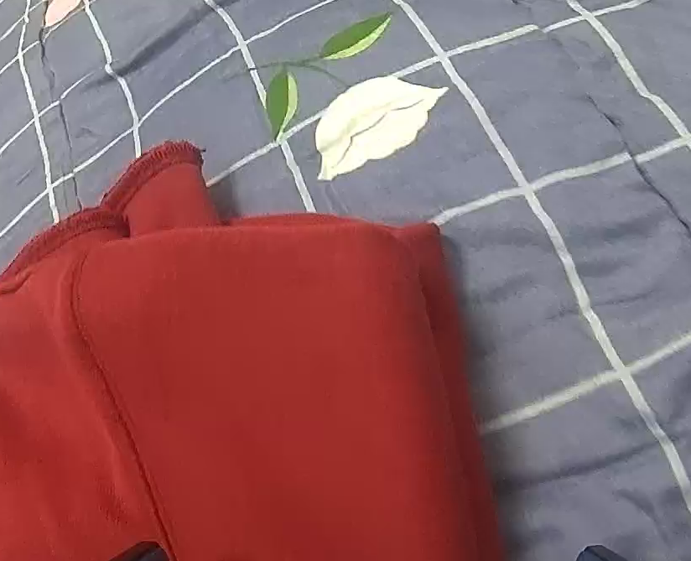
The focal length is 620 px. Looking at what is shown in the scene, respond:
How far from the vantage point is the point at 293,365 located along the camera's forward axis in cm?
16.6

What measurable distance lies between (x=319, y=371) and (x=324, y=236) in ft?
0.12

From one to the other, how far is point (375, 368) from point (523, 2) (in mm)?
159

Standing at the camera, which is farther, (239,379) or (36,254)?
(36,254)

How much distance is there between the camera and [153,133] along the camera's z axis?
28.5 cm

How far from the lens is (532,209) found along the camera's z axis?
0.19m

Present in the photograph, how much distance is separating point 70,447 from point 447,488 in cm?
14.1

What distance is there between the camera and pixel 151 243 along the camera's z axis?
19.1 cm

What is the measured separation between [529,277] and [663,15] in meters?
0.12

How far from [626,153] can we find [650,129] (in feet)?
0.04

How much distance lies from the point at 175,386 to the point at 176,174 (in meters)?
0.09

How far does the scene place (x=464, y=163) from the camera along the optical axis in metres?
0.20

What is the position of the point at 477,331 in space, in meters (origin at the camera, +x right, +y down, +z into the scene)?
(0.039, 0.015, 0.184)

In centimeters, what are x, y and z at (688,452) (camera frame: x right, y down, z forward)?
(9.3, 4.3, 14.7)

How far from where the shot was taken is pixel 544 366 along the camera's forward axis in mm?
173

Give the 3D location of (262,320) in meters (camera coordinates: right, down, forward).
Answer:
(-0.023, 0.011, 0.172)

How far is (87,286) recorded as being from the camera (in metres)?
0.19

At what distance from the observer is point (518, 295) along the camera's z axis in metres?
0.18

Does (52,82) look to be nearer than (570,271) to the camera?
No

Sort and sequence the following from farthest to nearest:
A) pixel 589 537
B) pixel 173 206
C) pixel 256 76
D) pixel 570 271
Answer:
pixel 256 76, pixel 173 206, pixel 570 271, pixel 589 537

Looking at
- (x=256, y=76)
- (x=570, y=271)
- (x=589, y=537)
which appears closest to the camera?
(x=589, y=537)

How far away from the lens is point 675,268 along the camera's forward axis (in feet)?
0.54

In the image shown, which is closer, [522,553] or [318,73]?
[522,553]
